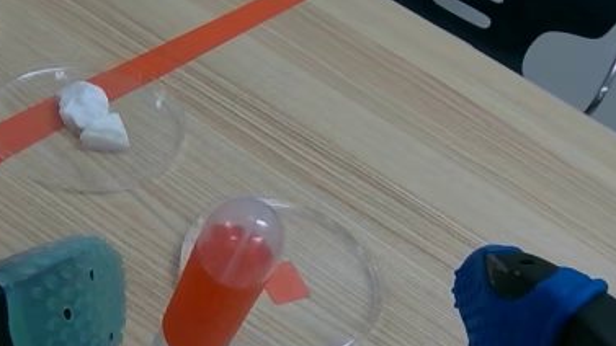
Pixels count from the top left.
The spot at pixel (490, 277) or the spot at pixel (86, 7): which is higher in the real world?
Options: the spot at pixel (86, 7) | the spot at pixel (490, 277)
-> the spot at pixel (490, 277)
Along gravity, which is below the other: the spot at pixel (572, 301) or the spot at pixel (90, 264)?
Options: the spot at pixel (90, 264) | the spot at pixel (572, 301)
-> the spot at pixel (90, 264)
